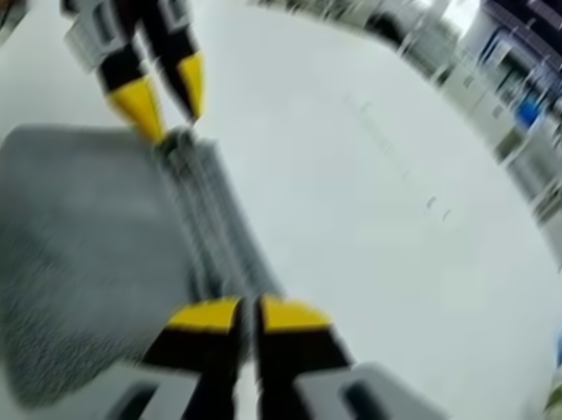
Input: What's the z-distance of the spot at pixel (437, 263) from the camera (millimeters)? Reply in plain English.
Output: 317 mm from the camera.
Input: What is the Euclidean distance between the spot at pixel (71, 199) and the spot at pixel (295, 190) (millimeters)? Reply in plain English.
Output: Around 205 mm, point to point.
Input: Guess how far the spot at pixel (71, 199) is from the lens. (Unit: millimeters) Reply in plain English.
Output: The spot at pixel (71, 199) sits about 158 mm away.
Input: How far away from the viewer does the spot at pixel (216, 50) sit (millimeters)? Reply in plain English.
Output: Maybe 399 mm.
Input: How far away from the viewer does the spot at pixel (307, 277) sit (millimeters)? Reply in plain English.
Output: It's 239 mm away.
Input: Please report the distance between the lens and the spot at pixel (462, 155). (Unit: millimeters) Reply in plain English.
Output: I'd estimate 565 mm.
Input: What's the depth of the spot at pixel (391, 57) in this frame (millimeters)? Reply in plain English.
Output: Approximately 829 mm.
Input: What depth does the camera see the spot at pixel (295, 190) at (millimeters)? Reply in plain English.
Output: That's 290 mm.
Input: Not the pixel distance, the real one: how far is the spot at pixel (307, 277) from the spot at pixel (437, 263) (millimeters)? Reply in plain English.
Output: They're about 190 mm apart.
